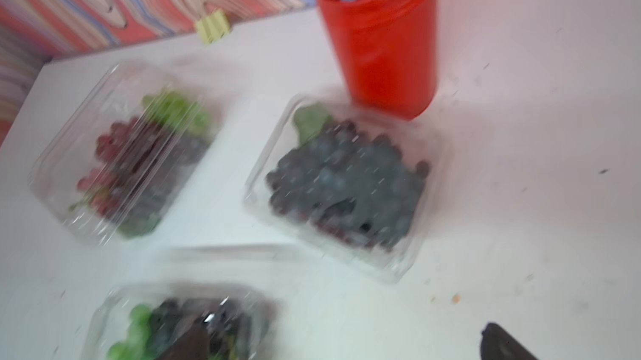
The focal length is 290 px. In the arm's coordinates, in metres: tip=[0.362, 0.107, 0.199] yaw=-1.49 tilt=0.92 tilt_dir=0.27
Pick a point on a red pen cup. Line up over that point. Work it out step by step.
Red pen cup: pixel (380, 29)
Where the gripper would land: (396, 328)
Offset right in the image ≈ 0.012 m, after correcting for the viewing angle (in raw pixels, the point is left of the landing spot)
Offset up in the image ≈ 0.207 m
Image right, in the arm's axes = (cos(yaw), sin(yaw)) = (cos(-1.49), sin(-1.49)) = (0.081, -0.997)
Image up, in the arm's axes = (-sin(yaw), cos(yaw)) = (0.997, 0.081)
Move = offset right * image right + offset up * image up = 0.012 * (0.081, -0.997) + 0.207 * (0.997, 0.081) = (0.207, 0.005) m
Goal = tip + move = (0.362, 0.107) + (0.207, 0.005) = (0.569, 0.112) m
Length of the move = sqrt(0.207^2 + 0.005^2) = 0.207 m
Lined up before moving (within 0.02 m)? 0.207 >= 0.02, so no
